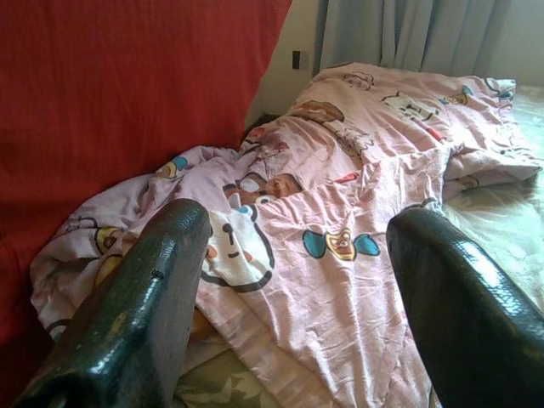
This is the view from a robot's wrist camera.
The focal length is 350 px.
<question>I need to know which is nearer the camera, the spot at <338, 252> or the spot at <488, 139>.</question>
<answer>the spot at <338, 252></answer>
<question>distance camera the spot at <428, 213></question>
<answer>0.091 m</answer>
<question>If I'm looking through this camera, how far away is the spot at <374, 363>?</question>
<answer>0.451 m</answer>
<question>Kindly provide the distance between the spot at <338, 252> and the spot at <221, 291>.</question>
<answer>0.208 m</answer>
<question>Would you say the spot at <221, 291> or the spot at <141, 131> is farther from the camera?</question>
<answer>the spot at <141, 131></answer>
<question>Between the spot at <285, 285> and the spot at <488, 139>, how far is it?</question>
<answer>0.782 m</answer>
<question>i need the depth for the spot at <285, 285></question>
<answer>0.515 m</answer>
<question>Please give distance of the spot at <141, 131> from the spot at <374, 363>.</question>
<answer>0.509 m</answer>
